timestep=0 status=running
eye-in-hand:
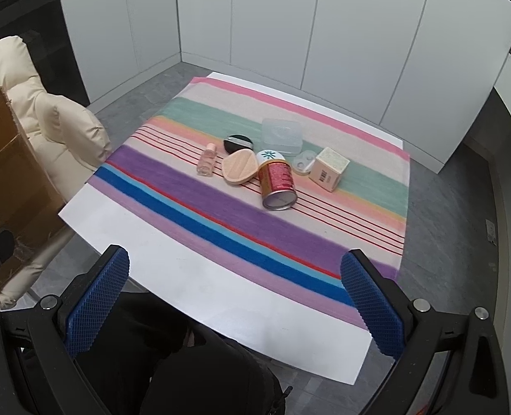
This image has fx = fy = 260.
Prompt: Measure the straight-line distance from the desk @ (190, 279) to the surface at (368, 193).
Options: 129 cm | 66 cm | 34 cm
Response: 34 cm

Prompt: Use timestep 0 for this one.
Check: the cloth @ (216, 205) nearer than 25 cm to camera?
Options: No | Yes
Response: No

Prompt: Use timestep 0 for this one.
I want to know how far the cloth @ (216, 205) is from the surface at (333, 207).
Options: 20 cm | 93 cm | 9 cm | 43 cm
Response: 20 cm

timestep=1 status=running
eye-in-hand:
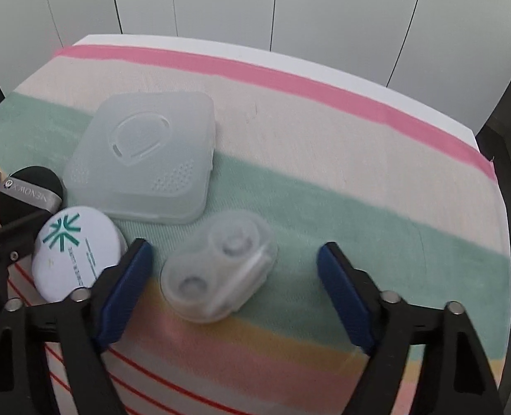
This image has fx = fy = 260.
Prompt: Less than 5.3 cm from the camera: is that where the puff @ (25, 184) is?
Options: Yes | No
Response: No

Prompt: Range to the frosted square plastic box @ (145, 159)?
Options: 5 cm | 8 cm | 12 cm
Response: 12 cm

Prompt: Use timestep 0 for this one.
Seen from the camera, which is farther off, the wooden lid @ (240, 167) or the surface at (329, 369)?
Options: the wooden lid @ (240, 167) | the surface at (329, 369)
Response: the wooden lid @ (240, 167)

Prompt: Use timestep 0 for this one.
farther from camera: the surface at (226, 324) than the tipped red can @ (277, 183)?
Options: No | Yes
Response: No

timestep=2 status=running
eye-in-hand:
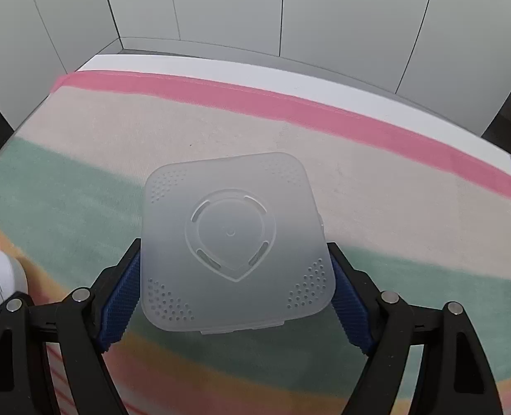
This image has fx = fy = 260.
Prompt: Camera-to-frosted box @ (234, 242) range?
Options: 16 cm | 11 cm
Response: 11 cm

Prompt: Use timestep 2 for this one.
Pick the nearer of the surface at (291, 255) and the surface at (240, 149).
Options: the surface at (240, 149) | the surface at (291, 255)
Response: the surface at (291, 255)

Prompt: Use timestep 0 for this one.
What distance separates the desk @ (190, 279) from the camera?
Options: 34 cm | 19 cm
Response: 34 cm

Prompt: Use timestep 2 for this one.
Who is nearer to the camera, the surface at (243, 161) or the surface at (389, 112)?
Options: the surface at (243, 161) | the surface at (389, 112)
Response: the surface at (243, 161)

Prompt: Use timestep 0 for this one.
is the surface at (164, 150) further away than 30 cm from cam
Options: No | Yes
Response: Yes

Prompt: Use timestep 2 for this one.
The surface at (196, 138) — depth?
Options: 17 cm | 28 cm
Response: 17 cm

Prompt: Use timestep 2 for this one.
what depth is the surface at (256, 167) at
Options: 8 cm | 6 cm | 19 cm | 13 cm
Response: 13 cm

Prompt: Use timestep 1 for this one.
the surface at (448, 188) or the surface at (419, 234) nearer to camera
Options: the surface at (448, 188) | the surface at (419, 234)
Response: the surface at (419, 234)

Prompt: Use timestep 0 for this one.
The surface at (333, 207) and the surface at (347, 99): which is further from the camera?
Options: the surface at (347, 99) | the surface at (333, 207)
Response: the surface at (347, 99)

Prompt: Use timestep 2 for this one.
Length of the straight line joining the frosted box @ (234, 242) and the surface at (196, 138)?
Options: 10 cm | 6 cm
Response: 10 cm

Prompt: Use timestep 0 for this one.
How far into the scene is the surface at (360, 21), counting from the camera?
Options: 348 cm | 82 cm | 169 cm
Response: 82 cm

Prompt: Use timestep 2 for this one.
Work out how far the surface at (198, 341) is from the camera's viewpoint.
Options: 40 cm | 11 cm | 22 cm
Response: 11 cm

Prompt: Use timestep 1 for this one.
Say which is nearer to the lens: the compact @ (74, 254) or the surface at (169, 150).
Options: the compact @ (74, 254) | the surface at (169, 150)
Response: the compact @ (74, 254)

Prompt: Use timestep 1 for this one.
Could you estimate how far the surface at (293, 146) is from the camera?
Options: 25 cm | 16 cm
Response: 16 cm

